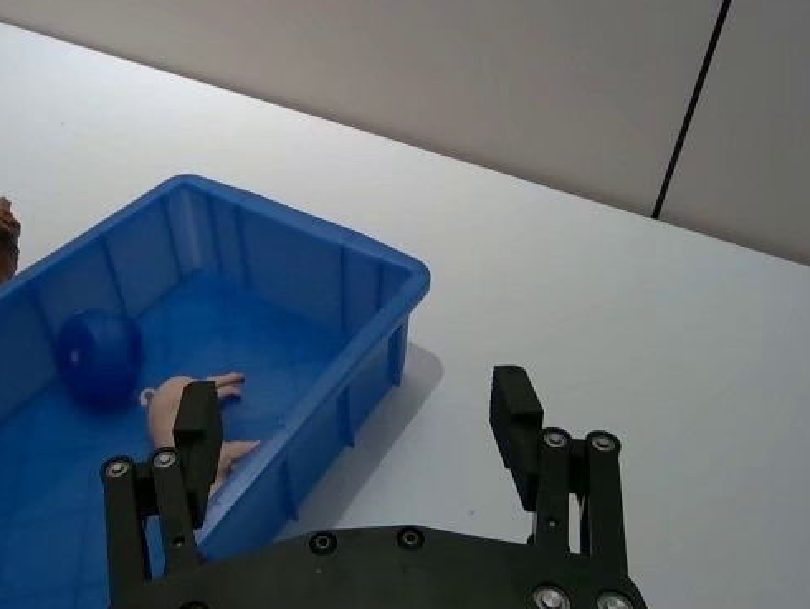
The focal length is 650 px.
**Question:** Grasp planning: width of the dark blue ball, in centimetres? Digits only.
**Answer:** 4.2

